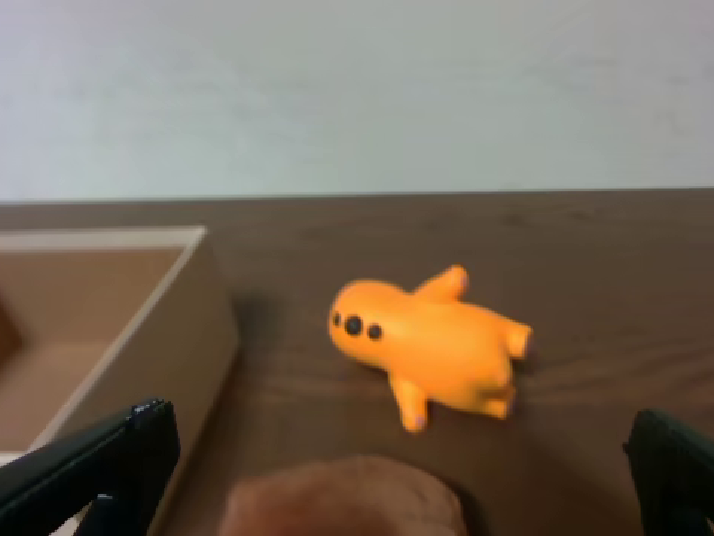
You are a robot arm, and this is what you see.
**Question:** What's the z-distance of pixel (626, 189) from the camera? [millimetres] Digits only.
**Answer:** 574

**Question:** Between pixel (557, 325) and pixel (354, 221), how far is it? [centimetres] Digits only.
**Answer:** 26.7

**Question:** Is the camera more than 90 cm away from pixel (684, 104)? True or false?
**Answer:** false

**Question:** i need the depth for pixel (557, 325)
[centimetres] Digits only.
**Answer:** 37.3

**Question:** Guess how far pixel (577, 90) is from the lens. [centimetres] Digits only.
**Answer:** 52.3

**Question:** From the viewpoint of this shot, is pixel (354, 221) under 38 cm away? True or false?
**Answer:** false

